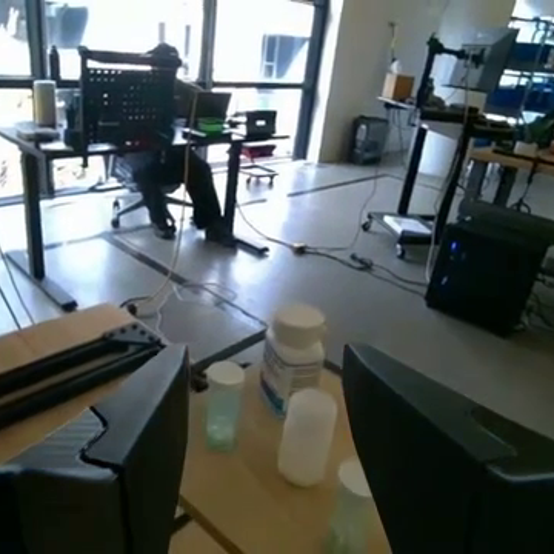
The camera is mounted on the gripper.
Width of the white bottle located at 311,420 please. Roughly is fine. 3 centimetres
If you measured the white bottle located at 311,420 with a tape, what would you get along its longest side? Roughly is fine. 7 centimetres
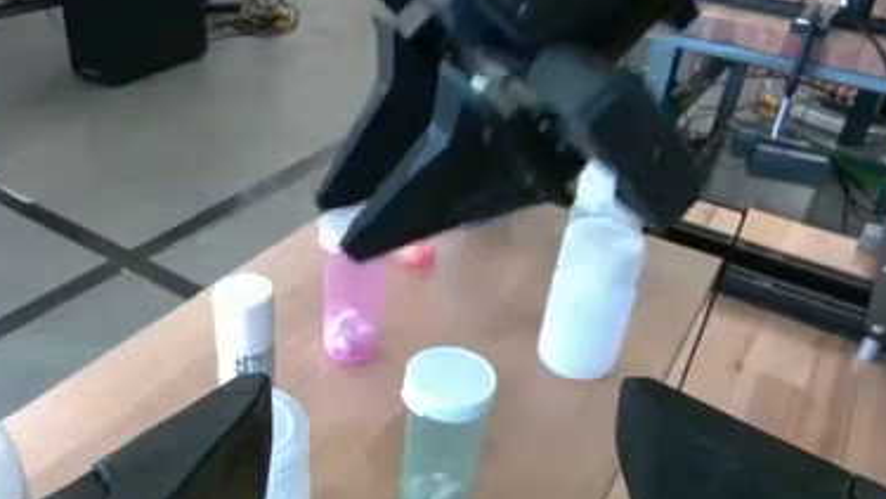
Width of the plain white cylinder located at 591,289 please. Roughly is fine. 3 centimetres
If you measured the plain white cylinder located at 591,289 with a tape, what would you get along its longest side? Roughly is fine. 7 centimetres
